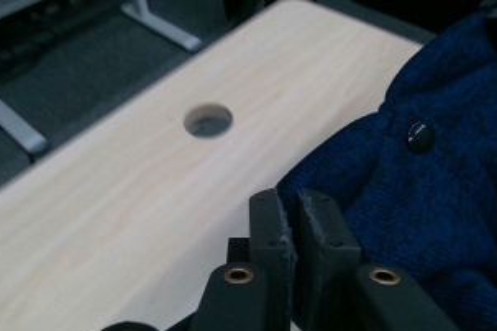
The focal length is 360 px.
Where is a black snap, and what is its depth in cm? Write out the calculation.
Location: (420, 135)
Endpoints: (420, 122), (420, 153)
Size in pixels = 153 - 122 = 31 px
Physical size ≈ 1.0 cm
Depth = focal length · physical size / size in pixels = 360 · 1.0 / 31 = 11.6 cm
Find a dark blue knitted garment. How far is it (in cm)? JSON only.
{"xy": [476, 212], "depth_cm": 12.1}
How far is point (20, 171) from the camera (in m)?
1.199
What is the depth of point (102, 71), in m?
1.525
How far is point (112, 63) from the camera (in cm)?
155.3
